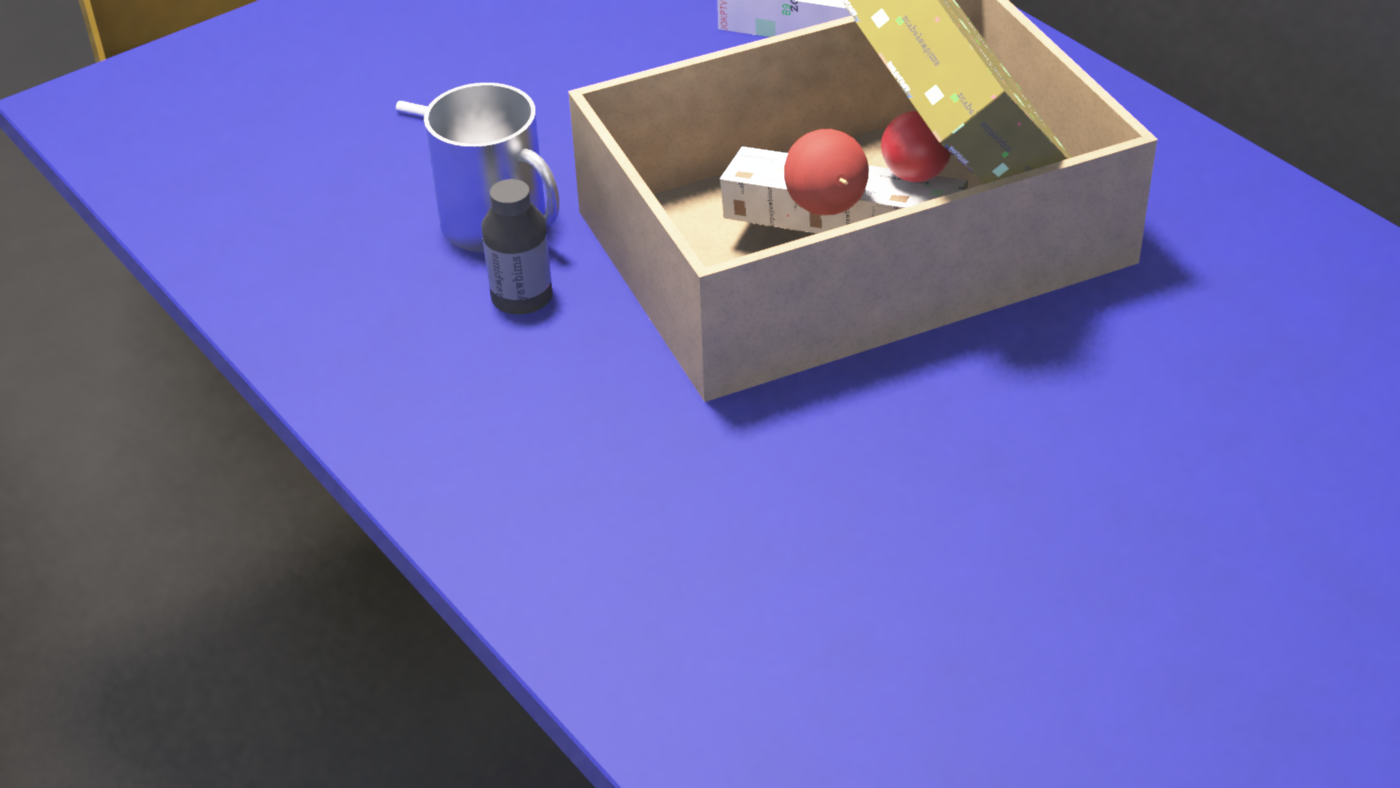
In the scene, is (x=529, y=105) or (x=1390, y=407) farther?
(x=529, y=105)

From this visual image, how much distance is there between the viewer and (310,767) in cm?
219.4

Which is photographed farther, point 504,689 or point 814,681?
point 504,689

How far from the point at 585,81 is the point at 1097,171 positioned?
519 millimetres

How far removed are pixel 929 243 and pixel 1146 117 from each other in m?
0.365

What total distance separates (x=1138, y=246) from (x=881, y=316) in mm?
230

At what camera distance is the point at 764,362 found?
1.480 m

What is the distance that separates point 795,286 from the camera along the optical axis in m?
1.443

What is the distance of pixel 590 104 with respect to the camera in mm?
1583

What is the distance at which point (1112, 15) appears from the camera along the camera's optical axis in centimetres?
196.1

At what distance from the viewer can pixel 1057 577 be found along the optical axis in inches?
52.75

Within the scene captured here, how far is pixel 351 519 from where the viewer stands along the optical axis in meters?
2.475

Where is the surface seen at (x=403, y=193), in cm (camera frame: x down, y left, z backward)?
(-17.0, 25.2, -168.4)

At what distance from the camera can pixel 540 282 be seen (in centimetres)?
154.9

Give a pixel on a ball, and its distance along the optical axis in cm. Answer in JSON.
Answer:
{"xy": [913, 149], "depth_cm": 150.6}

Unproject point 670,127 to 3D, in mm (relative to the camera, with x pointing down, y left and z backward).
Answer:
(-219, 24, -1631)

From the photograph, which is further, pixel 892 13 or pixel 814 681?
pixel 892 13

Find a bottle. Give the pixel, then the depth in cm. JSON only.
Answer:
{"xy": [516, 250], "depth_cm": 151.8}

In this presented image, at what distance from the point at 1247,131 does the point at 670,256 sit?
27.87 inches
